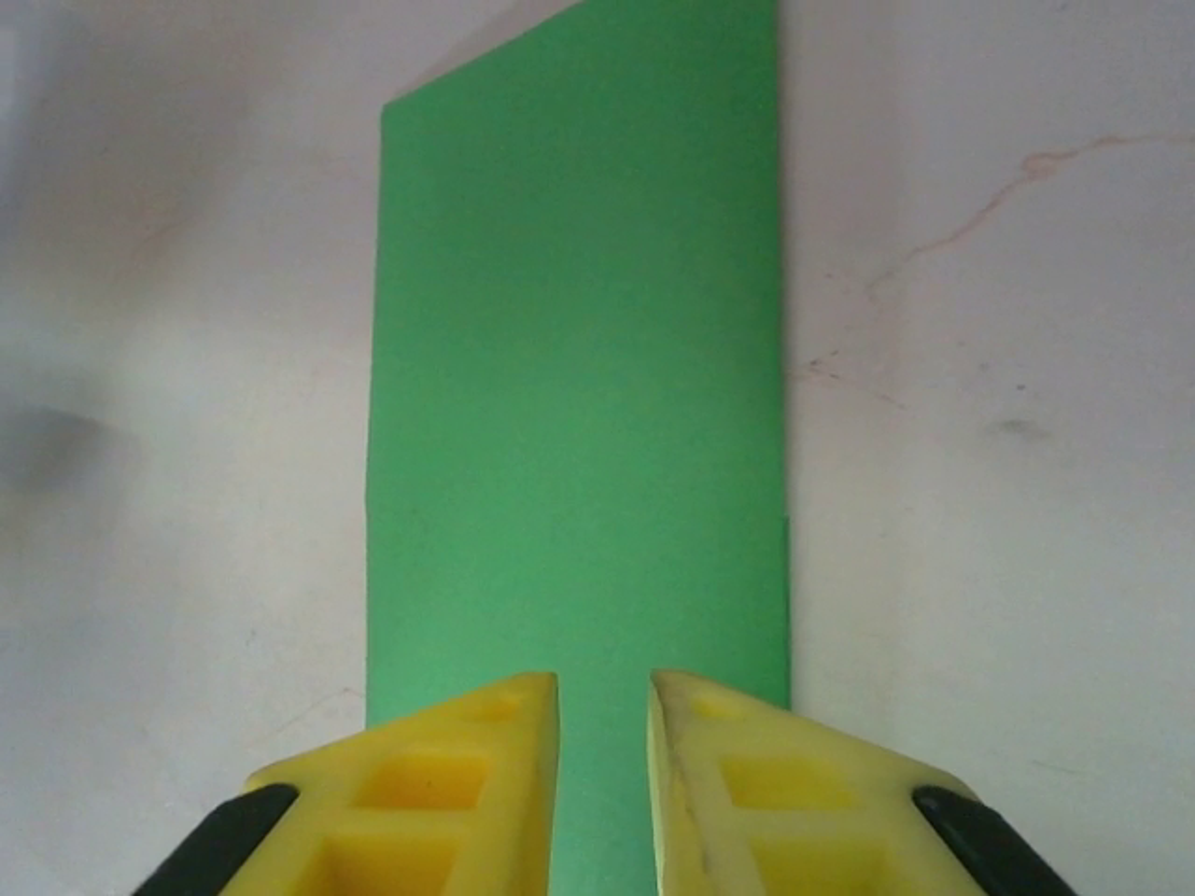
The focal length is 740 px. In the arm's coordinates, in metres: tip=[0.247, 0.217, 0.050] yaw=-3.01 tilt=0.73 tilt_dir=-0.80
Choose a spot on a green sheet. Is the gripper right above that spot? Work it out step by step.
Green sheet: pixel (579, 420)
Going straight down, the gripper lands at: (709, 661)
Gap right in the image ≈ -0.026 m
Gap up in the image ≈ 0.044 m
Image right, in the arm's axes = (cos(yaw), sin(yaw)) = (cos(-3.01), sin(-3.01)) = (-0.991, -0.131)
Image up, in the arm's axes = (-sin(yaw), cos(yaw)) = (0.131, -0.991)
Move = gap right × image right + gap up × image up = -0.026 × (-0.991, -0.131) + 0.044 × (0.131, -0.991) = (0.032, -0.040) m
Target = tip + move = (0.247, 0.217) + (0.032, -0.040) = (0.279, 0.177) m
Distance to move = √(0.032² + (-0.040)²) = 0.051 m
Lined up (within 0.02 m)? 0.051 ≥ 0.02, so no
